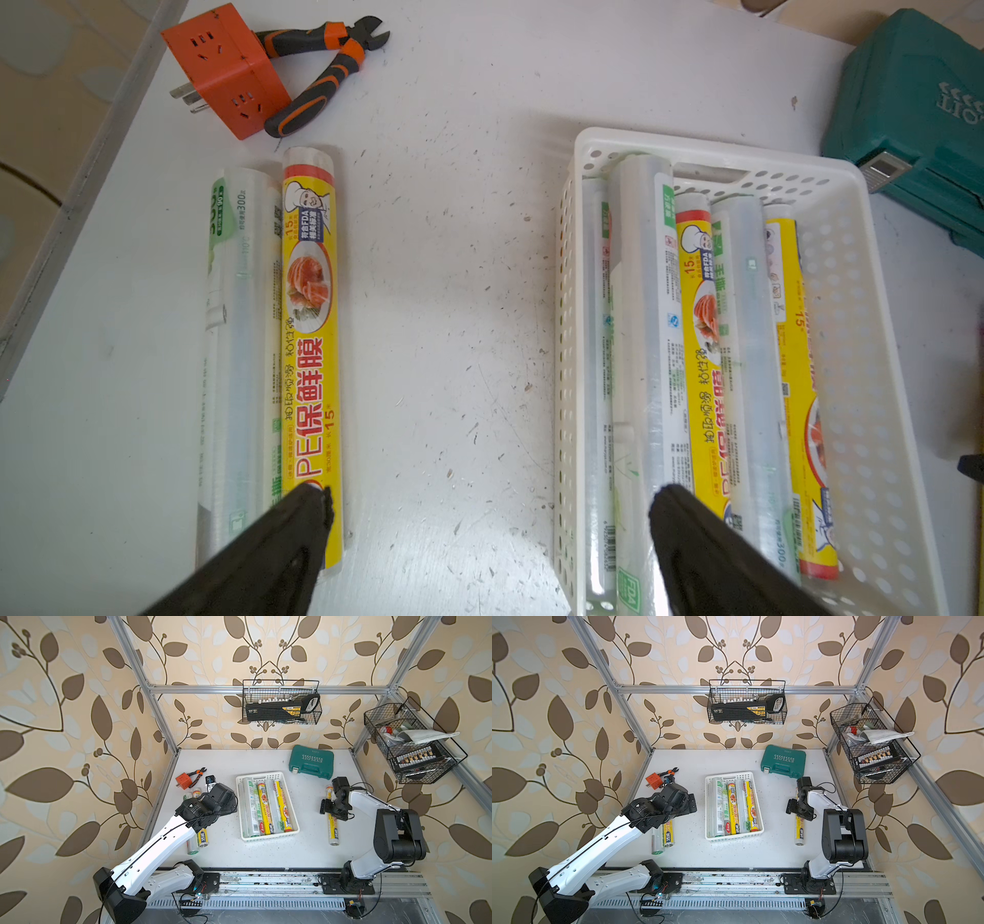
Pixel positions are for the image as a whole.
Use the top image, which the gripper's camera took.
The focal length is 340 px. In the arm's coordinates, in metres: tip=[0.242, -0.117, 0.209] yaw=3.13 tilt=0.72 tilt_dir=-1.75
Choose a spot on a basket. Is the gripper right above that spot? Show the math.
Basket: pixel (859, 320)
Going straight down, the gripper lands at: (455, 431)
Gap right in the image ≈ 0.326 m
Gap up in the image ≈ 0.081 m
Image right, in the arm's axes = (cos(yaw), sin(yaw)) = (cos(3.13), sin(3.13)) = (-1.000, 0.012)
Image up, in the arm's axes = (-sin(yaw), cos(yaw)) = (-0.012, -1.000)
Move = gap right × image right + gap up × image up = 0.326 × (-1.000, 0.012) + 0.081 × (-0.012, -1.000) = (-0.327, -0.077) m
New position = tip + move = (0.242, -0.117) + (-0.327, -0.077) = (-0.085, -0.194) m
Distance to move = √((-0.327)² + (-0.077)²) = 0.336 m
Lined up (within 0.02 m)? 0.336 ≥ 0.02, so no
